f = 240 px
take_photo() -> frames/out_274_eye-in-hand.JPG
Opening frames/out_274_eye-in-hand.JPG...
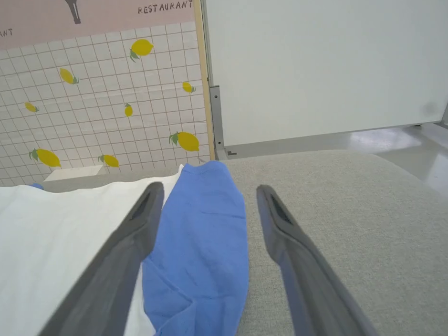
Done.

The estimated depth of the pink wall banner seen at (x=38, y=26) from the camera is 68.0 centimetres.
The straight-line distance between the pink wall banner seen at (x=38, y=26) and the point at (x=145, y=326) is 93.6 centimetres.
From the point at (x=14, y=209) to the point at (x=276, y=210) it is 44.0 centimetres.
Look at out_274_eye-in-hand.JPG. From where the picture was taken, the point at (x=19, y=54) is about 71.0 centimetres away.
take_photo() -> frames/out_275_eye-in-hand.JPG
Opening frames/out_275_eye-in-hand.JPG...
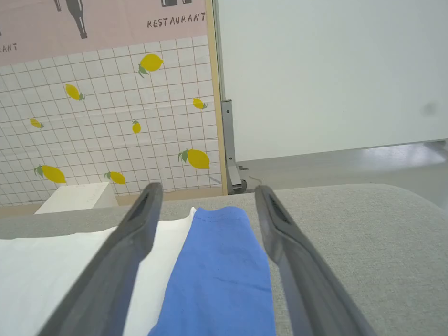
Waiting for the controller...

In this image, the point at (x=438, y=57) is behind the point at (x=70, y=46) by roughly 28.6 centimetres.
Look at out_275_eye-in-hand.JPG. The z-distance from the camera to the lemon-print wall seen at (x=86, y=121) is 79.2 centimetres.
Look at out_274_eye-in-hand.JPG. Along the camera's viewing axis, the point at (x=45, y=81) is 76.4 centimetres out.
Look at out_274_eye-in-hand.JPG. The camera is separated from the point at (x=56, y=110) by 82.1 centimetres.
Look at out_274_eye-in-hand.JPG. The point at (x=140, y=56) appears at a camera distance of 76.8 centimetres.
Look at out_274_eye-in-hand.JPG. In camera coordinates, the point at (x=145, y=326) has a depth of 18.8 centimetres.
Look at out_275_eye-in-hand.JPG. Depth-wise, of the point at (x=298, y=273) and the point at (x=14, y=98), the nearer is the point at (x=298, y=273).
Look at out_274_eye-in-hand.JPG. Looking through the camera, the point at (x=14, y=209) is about 33.9 centimetres away.
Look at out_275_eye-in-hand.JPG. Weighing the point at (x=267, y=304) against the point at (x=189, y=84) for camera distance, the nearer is the point at (x=267, y=304).
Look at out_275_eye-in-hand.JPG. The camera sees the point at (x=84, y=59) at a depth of 69.4 centimetres.
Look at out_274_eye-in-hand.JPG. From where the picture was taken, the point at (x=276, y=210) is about 8.7 centimetres away.
